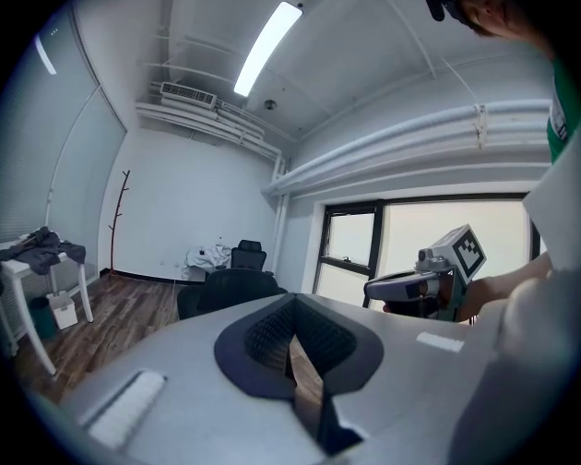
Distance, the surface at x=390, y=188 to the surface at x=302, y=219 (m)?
roughly 1.403 meters

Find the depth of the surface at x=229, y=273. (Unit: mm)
roughly 534 millimeters

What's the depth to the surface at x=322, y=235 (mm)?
roughly 2241 millimeters

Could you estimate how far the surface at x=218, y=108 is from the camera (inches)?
roughly 64.8 inches

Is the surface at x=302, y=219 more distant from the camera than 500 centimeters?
no

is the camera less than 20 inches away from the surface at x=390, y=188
no

